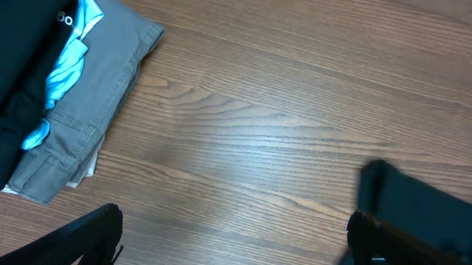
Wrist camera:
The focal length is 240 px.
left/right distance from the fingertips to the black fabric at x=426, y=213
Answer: right by 30.1cm
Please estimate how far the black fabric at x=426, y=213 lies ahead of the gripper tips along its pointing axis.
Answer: 21.2cm
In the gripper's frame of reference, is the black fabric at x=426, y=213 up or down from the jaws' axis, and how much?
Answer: down by 20.7cm
